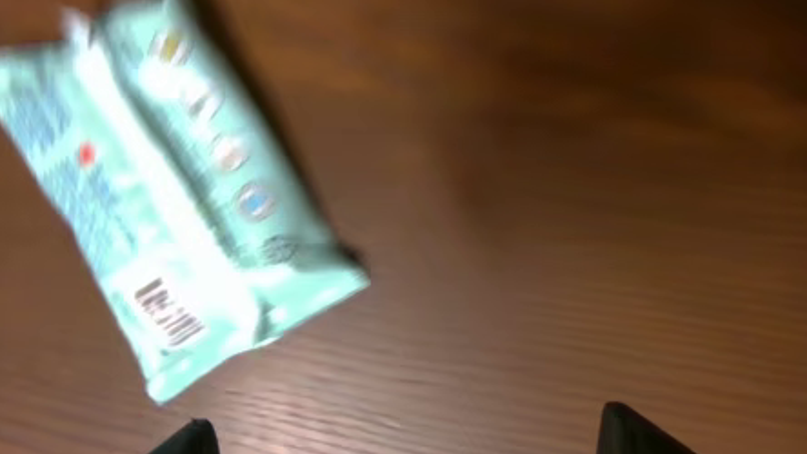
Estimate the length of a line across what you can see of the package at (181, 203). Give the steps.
Actual size ≈ 12.9 cm
Edge pixels: (72, 13), (262, 344)
Size in pixels = √((262 - 72)² + (344 - 13)²) = 382 px
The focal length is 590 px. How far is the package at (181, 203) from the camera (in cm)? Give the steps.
Depth = focal length × actual size / size in pixels = 590 × 12.9 / 382 = 19.9 cm
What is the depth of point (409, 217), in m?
0.210
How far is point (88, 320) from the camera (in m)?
0.224
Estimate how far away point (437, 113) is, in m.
0.208
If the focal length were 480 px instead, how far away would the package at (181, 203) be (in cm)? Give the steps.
Depth = focal length × actual size / size in pixels = 480 × 12.9 / 382 = 16.2 cm
